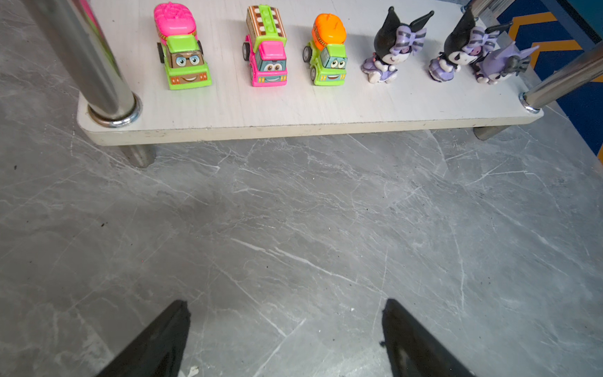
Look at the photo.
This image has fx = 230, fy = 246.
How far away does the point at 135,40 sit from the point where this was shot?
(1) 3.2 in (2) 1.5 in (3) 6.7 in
3
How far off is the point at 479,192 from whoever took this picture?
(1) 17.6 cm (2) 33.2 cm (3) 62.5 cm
2
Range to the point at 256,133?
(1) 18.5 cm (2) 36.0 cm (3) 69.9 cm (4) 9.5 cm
1
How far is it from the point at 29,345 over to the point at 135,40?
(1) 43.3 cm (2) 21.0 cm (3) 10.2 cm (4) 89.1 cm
2
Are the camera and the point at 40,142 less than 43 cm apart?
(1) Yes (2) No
1
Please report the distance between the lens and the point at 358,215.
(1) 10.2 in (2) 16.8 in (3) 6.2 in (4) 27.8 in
1
